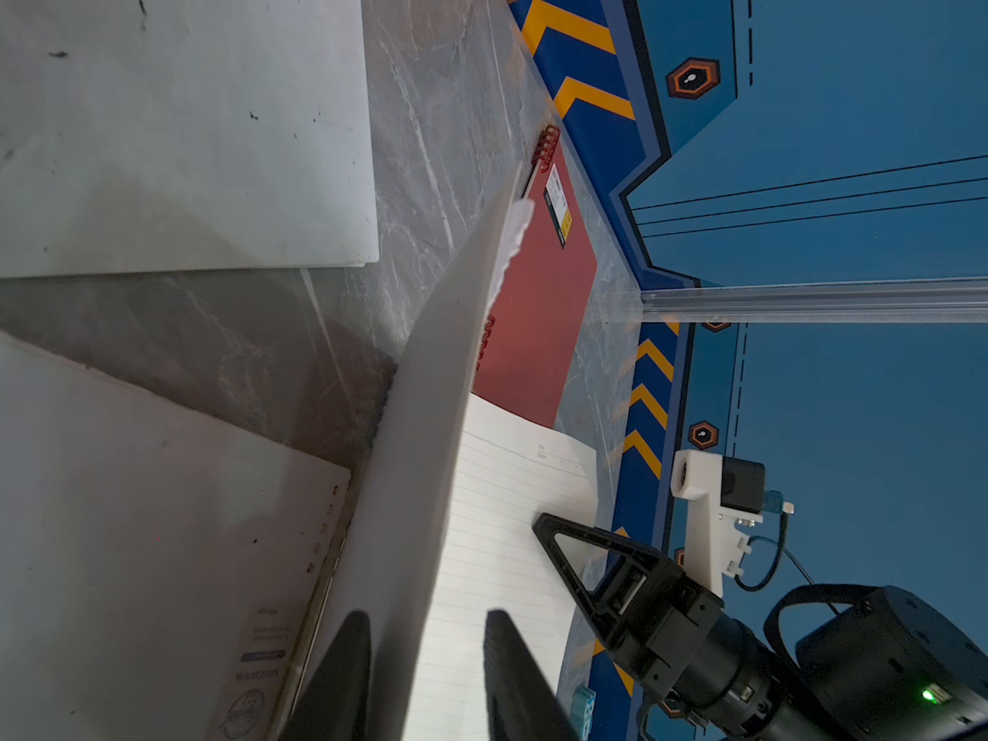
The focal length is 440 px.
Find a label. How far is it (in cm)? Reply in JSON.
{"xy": [555, 194], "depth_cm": 42.9}
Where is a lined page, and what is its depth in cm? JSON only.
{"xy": [524, 472], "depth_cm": 32.8}
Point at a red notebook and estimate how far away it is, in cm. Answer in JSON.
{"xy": [533, 325], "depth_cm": 41.9}
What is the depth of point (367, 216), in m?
0.24
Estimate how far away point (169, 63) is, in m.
0.16
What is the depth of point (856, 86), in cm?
38.1
